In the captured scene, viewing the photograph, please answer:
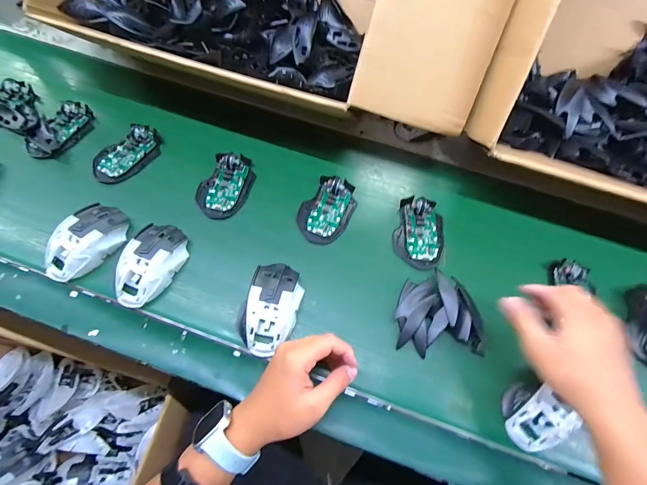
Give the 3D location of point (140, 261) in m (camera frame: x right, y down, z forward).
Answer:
(-0.228, 0.025, 0.428)

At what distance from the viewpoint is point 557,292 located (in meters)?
0.37

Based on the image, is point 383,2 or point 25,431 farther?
point 25,431

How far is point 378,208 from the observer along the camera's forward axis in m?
0.54

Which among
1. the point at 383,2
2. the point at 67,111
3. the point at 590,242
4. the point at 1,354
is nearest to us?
the point at 383,2

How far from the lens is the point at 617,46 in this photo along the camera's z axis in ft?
1.69

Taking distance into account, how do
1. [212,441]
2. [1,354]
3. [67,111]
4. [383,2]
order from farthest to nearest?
1. [1,354]
2. [67,111]
3. [383,2]
4. [212,441]

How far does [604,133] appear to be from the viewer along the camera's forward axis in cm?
50.6

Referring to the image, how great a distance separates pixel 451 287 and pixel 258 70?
443mm

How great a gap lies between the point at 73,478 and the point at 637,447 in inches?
31.16

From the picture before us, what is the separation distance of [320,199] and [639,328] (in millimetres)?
472

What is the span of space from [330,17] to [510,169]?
0.40m

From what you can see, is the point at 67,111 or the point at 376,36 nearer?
the point at 376,36

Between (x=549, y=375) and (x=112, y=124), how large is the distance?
0.74 meters

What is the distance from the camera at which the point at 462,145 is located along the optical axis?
59.7cm

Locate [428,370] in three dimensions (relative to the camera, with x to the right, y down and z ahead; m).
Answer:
(0.135, 0.163, 0.429)

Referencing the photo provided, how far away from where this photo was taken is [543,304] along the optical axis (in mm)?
364

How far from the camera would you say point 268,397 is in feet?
1.11

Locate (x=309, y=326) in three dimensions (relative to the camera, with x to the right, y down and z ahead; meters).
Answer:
(-0.018, 0.110, 0.438)

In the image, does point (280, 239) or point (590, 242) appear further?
point (280, 239)

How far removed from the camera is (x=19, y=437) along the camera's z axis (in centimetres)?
60.4

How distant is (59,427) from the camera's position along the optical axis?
573 mm

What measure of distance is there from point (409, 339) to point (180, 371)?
0.916 feet
